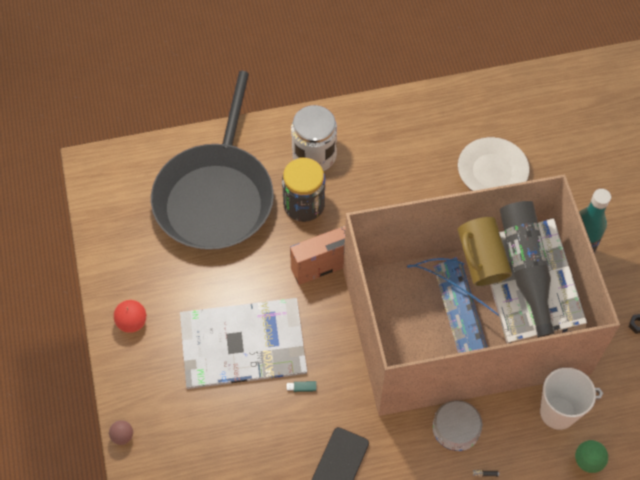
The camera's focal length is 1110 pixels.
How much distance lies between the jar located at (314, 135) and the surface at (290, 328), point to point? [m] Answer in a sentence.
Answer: The 3D distance between the jar located at (314, 135) and the surface at (290, 328) comes to 0.38 m.
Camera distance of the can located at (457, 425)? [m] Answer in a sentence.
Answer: The distance from the camera to the can located at (457, 425) is 1.94 m.
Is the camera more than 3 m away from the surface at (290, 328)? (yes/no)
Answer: No.
